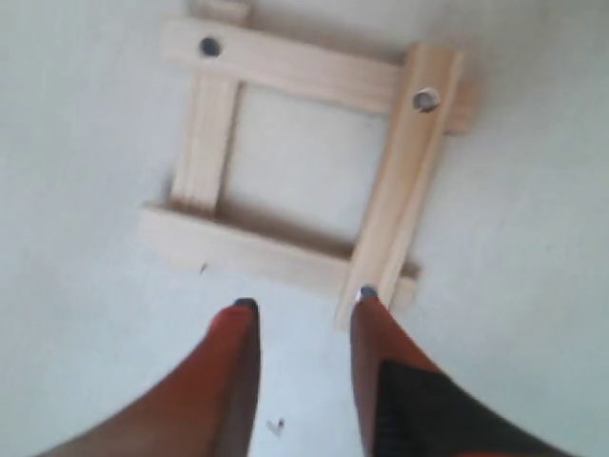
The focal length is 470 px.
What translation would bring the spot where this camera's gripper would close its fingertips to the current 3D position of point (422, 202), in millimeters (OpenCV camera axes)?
(41, -34, 46)

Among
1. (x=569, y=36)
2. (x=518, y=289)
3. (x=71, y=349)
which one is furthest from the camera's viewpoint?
(x=71, y=349)

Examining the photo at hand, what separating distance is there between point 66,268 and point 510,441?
0.653 ft

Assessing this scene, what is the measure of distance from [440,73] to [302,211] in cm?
7.2

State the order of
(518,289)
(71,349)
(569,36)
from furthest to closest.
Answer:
(71,349), (518,289), (569,36)

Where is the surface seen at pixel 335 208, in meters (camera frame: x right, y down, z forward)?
(0.013, 0.001, 0.183)

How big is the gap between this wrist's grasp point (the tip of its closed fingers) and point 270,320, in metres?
0.083

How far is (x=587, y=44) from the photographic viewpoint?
156 mm

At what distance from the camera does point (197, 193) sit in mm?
184

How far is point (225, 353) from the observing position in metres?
0.088

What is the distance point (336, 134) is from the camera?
0.177m

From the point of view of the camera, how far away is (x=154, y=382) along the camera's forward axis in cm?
21.7

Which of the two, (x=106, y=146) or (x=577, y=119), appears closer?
(x=577, y=119)

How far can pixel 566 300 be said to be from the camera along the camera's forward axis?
0.177 meters

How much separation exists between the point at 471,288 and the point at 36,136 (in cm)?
18.7

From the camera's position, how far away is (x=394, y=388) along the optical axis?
78mm

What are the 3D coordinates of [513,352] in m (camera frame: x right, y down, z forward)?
(0.082, 0.057, 0.185)

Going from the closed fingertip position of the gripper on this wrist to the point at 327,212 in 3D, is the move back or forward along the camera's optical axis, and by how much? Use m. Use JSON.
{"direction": "forward", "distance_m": 0.065}

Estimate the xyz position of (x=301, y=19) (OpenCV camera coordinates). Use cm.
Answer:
(-0.1, -6.7, 16.7)

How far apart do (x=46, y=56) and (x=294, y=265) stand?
12.9 centimetres

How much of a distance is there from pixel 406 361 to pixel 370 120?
0.106 metres

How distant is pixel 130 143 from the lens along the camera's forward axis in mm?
191

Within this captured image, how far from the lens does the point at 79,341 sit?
0.219 m

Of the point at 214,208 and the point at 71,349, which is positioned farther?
the point at 71,349

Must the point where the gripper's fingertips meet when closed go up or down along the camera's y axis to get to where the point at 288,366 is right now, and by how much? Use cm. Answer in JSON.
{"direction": "down", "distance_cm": 3.7}

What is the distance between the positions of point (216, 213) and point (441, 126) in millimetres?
93

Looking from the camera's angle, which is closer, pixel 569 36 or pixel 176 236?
pixel 569 36
